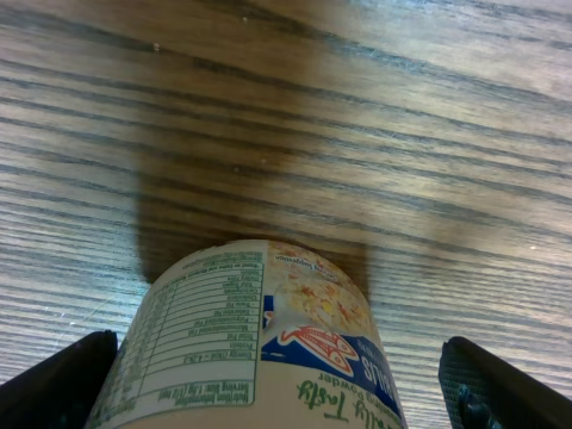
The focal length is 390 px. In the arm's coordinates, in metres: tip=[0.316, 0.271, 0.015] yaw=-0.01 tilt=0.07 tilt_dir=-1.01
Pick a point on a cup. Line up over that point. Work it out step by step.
Cup: pixel (259, 316)
Where the gripper would land: (277, 300)
Error right in the image: about -0.004 m
Error up in the image: about 0.024 m (measured in the arm's xy plane; from this camera angle, the point appears below the landing spot)
Image right, in the arm's axes = (cos(yaw), sin(yaw)) = (cos(-0.01), sin(-0.01)) = (1.000, -0.010)
Image up, in the arm's axes = (-sin(yaw), cos(yaw)) = (0.010, 1.000)
Move = error right * image right + error up * image up = -0.004 * (1.000, -0.010) + 0.024 * (0.010, 1.000) = (-0.004, 0.024) m
Goal = tip + move = (0.316, 0.271) + (-0.004, 0.024) = (0.312, 0.295) m
Distance to move = sqrt((-0.004)^2 + 0.024^2) = 0.024 m
Lined up before the move (within 0.02 m)? 0.024 >= 0.02, so no
